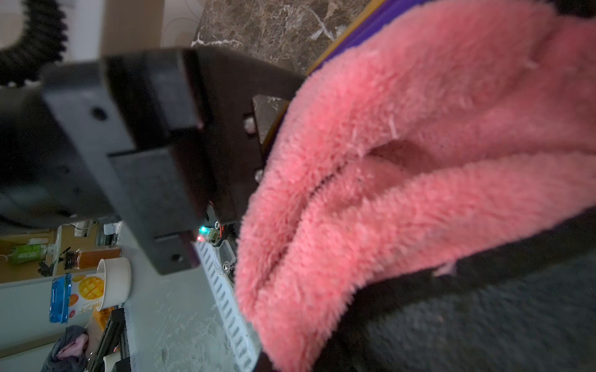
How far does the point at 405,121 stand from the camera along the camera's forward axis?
0.063m

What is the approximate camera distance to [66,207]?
3.12 inches

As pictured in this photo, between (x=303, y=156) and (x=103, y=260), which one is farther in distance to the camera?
(x=103, y=260)

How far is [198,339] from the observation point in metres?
0.290

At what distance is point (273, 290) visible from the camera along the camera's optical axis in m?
0.067

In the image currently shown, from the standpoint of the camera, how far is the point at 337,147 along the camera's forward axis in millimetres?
64

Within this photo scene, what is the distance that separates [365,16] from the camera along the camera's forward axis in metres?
0.084

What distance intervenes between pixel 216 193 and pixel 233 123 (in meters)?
0.029

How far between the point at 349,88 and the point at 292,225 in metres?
0.043

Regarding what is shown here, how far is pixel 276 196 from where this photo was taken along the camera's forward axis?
0.068 m

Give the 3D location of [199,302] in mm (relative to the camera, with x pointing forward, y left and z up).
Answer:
(297, 139, -156)

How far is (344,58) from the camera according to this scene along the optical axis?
2.57 inches

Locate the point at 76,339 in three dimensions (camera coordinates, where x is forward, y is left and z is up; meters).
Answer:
(0.784, 0.833, -0.546)

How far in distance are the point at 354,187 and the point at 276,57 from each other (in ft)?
0.781

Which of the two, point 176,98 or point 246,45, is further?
point 246,45

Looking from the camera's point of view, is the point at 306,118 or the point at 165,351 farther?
the point at 165,351
